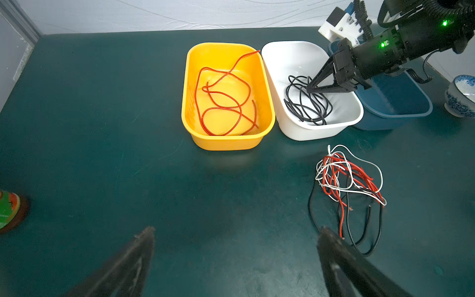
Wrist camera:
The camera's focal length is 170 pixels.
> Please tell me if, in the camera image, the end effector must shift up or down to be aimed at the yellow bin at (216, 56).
up
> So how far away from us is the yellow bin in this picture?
approx. 40.2 centimetres
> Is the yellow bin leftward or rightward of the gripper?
left
